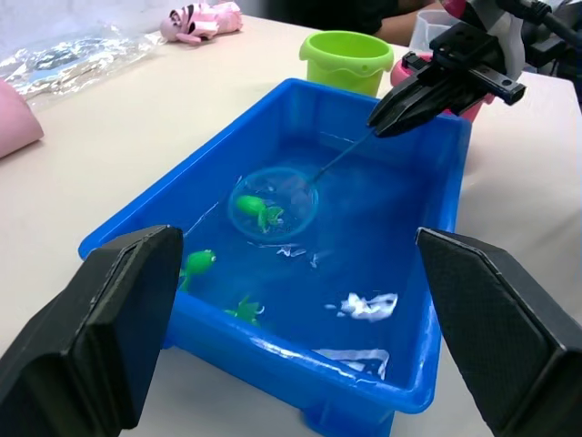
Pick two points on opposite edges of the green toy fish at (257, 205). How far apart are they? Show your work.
Real size ≈ 3.6 cm
Edge pixels: (246, 194), (276, 224)
Apparent size = √((276 - 246)² + (224 - 194)²) = 42 px
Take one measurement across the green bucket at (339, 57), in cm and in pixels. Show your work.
Real size ≈ 9.6 cm
Edge pixels: (301, 48), (386, 69)
Apparent size = √((386 - 301)² + (69 - 48)²) = 88 px
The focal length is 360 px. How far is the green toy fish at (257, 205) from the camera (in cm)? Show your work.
Depth = focal length × real size / apparent size = 360 × 3.6 / 42 = 30.9 cm
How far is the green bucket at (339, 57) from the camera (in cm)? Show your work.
Depth = focal length × real size / apparent size = 360 × 9.6 / 88 = 39.3 cm
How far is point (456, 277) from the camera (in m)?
0.080
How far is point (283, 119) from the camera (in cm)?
38.9
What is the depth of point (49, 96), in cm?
53.9
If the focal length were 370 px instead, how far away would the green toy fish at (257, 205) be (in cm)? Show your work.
Depth = focal length × real size / apparent size = 370 × 3.6 / 42 = 31.7 cm
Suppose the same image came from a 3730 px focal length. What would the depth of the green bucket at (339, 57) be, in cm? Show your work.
Depth = focal length × real size / apparent size = 3730 × 9.6 / 88 = 406.9 cm
